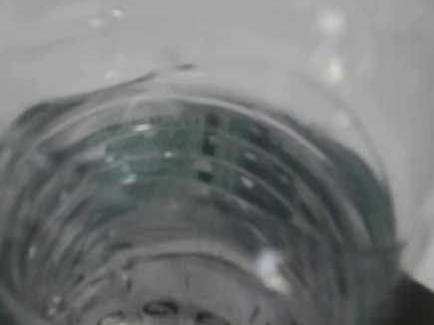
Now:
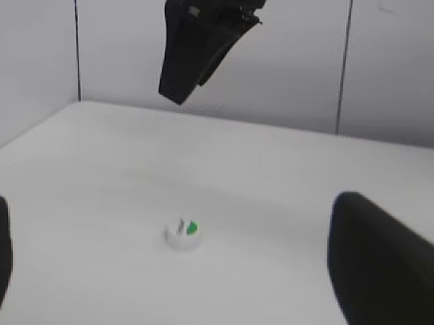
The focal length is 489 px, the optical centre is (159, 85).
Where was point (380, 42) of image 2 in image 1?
out of view
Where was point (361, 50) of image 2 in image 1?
out of view
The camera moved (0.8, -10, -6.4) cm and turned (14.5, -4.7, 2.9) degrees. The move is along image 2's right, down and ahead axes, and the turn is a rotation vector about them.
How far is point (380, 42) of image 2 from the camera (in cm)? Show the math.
Match in image 1: out of view, so can't triangulate
Estimated depth ~ 72.9 cm
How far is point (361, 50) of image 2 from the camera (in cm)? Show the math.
Match in image 1: out of view, so can't triangulate
Estimated depth ~ 74.0 cm
